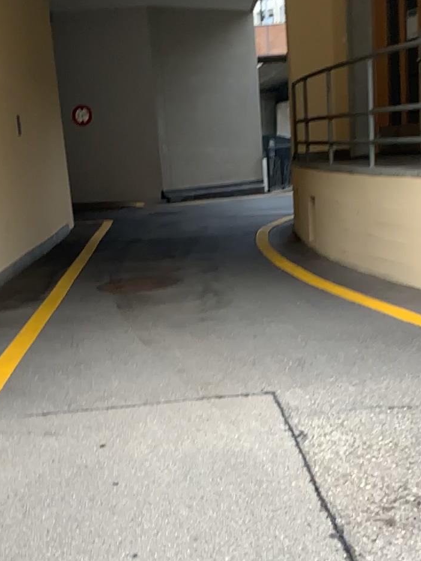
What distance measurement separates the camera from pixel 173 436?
14.7 feet

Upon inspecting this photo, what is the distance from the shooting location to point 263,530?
3.47 m

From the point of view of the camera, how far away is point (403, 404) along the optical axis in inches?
183

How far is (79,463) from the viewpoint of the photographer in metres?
4.26

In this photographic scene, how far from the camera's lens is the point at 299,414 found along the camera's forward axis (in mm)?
4641

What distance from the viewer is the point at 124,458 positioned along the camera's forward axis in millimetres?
4265

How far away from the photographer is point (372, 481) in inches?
150
